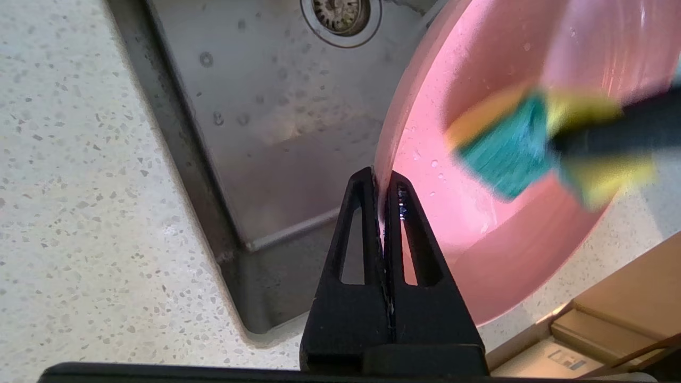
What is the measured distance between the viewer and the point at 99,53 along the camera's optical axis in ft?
0.631

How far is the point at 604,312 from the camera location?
3.868 feet

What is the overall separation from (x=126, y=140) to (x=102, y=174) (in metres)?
0.023

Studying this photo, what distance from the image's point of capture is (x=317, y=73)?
46.8 cm

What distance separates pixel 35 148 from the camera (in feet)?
0.606

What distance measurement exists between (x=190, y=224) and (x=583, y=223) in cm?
24.3

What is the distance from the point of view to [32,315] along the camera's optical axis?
189 millimetres

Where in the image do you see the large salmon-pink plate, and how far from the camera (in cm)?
(479, 224), 20.5 cm

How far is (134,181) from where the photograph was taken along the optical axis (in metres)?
0.200

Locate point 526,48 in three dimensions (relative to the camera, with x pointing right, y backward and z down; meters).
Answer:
(0.091, -0.168, -0.073)

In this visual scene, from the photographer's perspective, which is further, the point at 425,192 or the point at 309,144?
the point at 309,144

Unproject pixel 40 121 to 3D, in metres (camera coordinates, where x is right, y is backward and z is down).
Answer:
(-0.162, -0.185, -0.041)

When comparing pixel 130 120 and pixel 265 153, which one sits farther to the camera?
pixel 265 153

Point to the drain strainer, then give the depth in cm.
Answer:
(341, 16), 47.4 cm

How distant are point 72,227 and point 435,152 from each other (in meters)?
0.201

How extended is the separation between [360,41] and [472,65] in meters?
0.371

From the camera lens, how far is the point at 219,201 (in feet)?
1.409

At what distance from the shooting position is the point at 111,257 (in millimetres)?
199

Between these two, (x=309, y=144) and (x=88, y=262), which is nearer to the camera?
(x=88, y=262)
